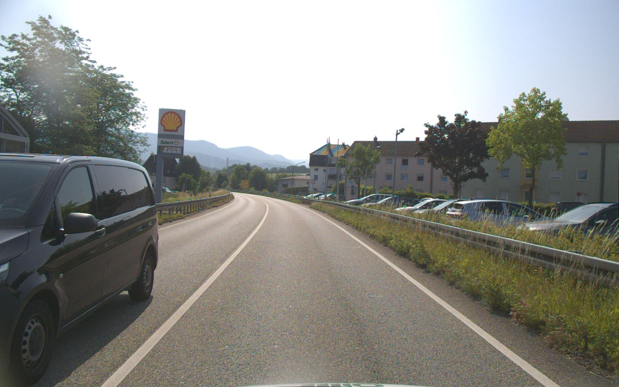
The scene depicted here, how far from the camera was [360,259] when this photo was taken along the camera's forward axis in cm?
1207

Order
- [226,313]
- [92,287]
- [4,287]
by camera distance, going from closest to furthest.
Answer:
[4,287], [92,287], [226,313]

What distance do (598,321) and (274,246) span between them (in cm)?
1033

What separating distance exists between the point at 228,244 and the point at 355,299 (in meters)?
7.95

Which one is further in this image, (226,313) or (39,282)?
(226,313)

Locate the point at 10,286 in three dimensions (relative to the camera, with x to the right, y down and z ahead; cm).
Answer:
(-258, 78, 443)

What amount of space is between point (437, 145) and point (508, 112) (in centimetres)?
679

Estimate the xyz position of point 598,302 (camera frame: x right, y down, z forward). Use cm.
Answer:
(296, 111, 542)

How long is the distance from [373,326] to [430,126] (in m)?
46.5

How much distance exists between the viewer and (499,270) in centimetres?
772

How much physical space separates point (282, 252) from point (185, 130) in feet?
90.2

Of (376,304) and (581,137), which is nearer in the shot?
(376,304)

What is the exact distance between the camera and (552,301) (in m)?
5.89

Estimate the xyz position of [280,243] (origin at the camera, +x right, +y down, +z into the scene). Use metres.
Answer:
(-1.04, 1.50, 15.64)

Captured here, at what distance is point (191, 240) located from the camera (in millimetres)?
16324

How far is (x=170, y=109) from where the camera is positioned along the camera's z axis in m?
38.2

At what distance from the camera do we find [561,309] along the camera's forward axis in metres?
5.66

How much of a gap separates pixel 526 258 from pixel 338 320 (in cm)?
311

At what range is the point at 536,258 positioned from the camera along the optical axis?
702 centimetres

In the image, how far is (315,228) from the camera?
22.1 metres

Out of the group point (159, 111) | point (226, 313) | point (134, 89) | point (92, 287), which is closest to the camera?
point (92, 287)

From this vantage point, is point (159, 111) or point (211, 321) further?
point (159, 111)

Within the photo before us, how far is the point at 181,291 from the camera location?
800 centimetres
